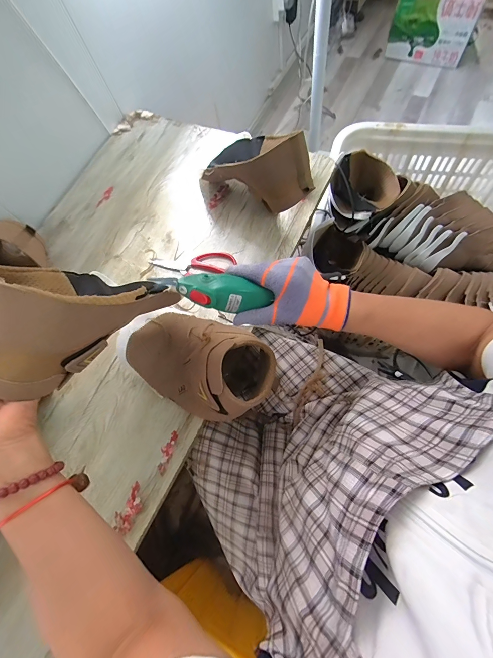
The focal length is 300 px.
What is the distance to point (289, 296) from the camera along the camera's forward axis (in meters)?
0.36

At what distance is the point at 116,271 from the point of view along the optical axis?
65.2cm

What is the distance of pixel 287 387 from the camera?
0.54 metres

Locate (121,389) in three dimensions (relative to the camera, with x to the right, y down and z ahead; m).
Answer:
(-0.232, 0.112, 0.551)

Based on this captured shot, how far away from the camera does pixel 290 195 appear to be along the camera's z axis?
579 millimetres

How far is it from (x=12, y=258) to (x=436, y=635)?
89.6 centimetres

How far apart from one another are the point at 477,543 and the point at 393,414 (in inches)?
5.22

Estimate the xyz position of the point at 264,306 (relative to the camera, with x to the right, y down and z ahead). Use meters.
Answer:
(0.023, -0.028, 0.367)

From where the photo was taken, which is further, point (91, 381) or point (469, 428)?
point (91, 381)

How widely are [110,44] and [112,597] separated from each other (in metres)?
1.31

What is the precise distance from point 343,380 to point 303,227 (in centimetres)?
31.9

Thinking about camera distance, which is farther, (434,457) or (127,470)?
(127,470)

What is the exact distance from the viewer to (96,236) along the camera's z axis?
0.71 meters

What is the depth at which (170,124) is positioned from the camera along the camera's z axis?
0.81m

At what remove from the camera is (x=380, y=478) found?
0.23 meters

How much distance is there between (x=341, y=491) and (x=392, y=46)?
7.470ft

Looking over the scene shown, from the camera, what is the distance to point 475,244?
2.667 ft

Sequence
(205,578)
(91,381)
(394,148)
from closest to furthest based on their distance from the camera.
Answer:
1. (91,381)
2. (205,578)
3. (394,148)

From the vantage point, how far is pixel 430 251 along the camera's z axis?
0.86 m

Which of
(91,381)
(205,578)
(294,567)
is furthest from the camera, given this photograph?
(205,578)

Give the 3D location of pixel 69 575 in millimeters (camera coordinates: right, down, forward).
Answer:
(-145, 202, 243)

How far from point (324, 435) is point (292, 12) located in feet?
6.11

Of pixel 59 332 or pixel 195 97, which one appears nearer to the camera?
pixel 59 332
